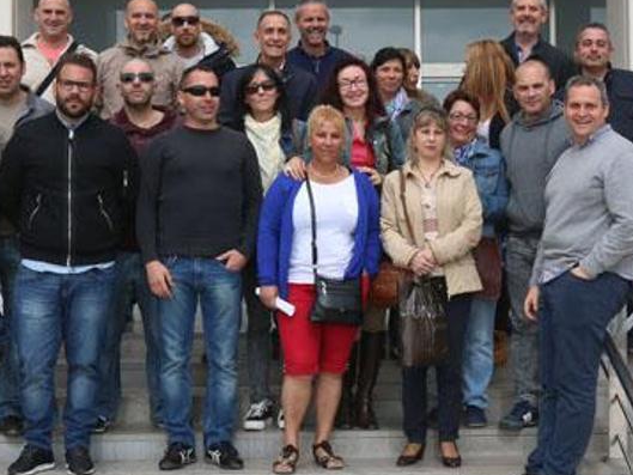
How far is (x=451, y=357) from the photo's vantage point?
220 inches

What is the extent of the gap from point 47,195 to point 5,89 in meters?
0.77

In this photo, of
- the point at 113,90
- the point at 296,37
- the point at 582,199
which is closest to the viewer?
the point at 582,199

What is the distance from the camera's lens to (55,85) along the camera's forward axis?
19.1 feet

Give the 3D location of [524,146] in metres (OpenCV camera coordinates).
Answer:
(1.09, -0.47, 5.94)

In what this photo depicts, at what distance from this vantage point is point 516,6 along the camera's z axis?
6.78 meters

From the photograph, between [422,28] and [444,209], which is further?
[422,28]

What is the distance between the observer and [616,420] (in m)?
5.79

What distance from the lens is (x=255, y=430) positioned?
6.02 metres

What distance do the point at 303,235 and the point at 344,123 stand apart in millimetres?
590

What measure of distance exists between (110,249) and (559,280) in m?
2.22

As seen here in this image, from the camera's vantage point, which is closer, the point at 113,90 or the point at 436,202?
the point at 436,202

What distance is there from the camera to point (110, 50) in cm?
693

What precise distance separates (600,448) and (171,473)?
2.22 metres

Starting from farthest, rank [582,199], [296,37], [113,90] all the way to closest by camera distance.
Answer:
[296,37], [113,90], [582,199]

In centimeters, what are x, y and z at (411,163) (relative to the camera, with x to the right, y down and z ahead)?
(48, -38, 584)

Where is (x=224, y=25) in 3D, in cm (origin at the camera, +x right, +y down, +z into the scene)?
(-119, -273, 1485)

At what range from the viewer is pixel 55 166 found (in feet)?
18.6

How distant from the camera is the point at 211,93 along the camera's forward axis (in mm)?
5726

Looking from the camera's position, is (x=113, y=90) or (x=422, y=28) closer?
(x=113, y=90)

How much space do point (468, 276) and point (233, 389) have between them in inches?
51.3

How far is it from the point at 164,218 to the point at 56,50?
5.93 feet

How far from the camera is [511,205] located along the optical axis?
6003 millimetres
